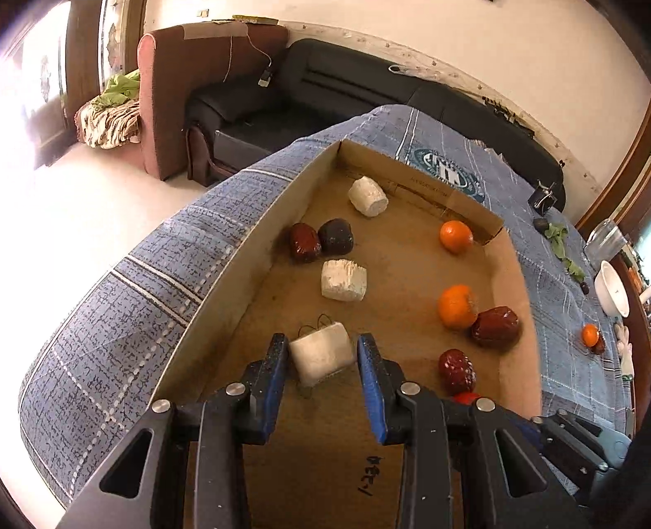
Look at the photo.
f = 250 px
[request] Distance from the spot at [176, 320] to the spot at [227, 155] in cm?
[reply] roughly 115.1 cm
[request] depth from camera for the spot at [227, 155]
In cm, please.
[reply] roughly 105.8 cm
[request] What's the distance to the spot at [459, 276] from the camera position in cm?
[reply] roughly 20.3 cm
[request] How far off is the spot at [176, 320] from whoever took this picture in cm?
[reply] roughly 12.0 cm
[request] Can you tell if the spot at [295, 67] is closer to the camera than the spot at [272, 314]? (Y/N)
[reply] N
